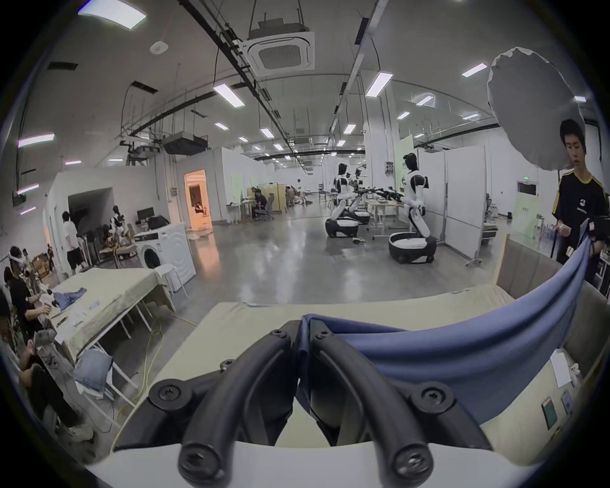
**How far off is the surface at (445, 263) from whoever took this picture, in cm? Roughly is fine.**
218 cm

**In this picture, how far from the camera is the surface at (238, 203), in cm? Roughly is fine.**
683 cm

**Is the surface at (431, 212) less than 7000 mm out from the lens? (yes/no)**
yes

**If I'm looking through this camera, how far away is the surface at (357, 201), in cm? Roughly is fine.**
483 cm

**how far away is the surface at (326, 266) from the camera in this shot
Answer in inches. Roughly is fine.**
102 in

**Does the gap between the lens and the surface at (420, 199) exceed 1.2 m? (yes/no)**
yes

